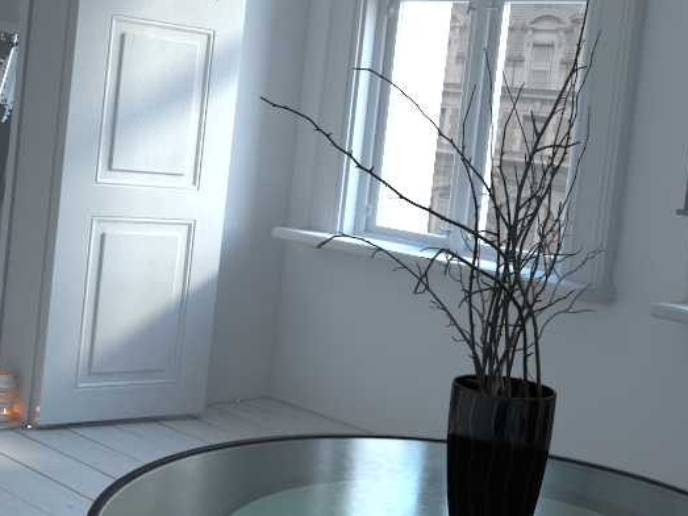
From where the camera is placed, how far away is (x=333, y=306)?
4797 mm

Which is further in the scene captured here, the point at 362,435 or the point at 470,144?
the point at 470,144

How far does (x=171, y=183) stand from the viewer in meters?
4.37

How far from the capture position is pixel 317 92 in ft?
15.9

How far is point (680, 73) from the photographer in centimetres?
369

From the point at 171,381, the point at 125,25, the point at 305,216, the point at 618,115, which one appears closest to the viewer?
the point at 618,115

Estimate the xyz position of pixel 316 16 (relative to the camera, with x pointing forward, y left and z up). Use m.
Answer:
(4.86, 0.12, 1.01)

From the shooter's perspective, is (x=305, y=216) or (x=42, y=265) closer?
(x=42, y=265)

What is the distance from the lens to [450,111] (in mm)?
4461

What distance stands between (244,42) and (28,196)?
1057 millimetres

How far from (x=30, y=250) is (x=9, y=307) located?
0.25 meters

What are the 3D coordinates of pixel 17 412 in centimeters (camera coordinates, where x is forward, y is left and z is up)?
(430, 117, -55)

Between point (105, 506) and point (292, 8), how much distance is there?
125 inches

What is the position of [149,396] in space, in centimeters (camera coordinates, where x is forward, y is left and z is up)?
(445, 73, -52)

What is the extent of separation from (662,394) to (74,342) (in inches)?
80.6

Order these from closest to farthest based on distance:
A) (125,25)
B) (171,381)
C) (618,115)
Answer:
(618,115)
(125,25)
(171,381)

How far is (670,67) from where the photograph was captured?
3.72 metres

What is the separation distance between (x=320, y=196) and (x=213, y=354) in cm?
78

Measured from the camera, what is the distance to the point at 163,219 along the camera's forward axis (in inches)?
172

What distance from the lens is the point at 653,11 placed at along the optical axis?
3760 mm

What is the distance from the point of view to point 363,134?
470cm

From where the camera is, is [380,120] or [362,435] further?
[380,120]

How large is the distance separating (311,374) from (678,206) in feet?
5.94
